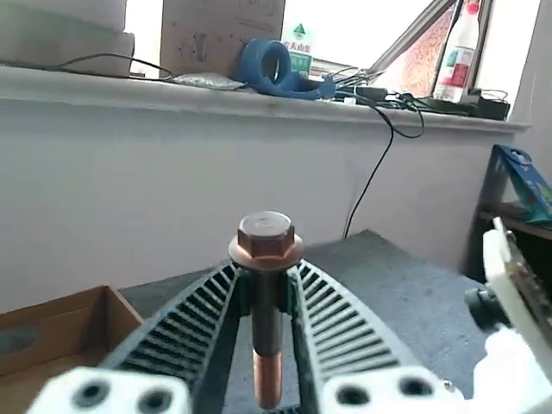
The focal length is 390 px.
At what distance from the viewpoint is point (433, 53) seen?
3.944 ft

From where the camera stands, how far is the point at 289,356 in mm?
400

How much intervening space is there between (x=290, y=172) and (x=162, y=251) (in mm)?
223

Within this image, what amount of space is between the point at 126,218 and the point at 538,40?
111.0cm

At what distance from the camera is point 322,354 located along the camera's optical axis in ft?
0.274

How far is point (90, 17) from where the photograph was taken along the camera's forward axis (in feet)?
1.253

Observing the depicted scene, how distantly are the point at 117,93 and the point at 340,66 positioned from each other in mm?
919

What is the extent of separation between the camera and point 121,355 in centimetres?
8.3

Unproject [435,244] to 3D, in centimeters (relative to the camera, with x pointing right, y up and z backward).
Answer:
(39.6, -9.3, -97.6)

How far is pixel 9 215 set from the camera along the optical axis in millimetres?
381

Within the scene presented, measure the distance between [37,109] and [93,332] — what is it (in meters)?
0.217

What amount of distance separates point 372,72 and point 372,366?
131.0 centimetres

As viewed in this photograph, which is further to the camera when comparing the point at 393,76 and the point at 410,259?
the point at 393,76

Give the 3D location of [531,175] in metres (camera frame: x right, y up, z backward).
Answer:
(0.690, 0.086, -1.056)

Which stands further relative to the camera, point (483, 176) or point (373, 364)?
point (483, 176)

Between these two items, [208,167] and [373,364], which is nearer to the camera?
[373,364]

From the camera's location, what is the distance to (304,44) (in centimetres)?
60.9

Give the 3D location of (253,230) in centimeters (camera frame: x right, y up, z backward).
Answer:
(-0.7, -0.7, -10.9)

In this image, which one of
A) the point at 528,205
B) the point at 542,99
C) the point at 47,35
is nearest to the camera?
the point at 47,35

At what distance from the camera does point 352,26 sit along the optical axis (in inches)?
45.33

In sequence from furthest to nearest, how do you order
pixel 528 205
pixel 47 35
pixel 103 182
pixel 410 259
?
1. pixel 528 205
2. pixel 410 259
3. pixel 103 182
4. pixel 47 35

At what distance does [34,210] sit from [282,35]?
1.338 feet

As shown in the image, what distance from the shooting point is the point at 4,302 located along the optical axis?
400 millimetres
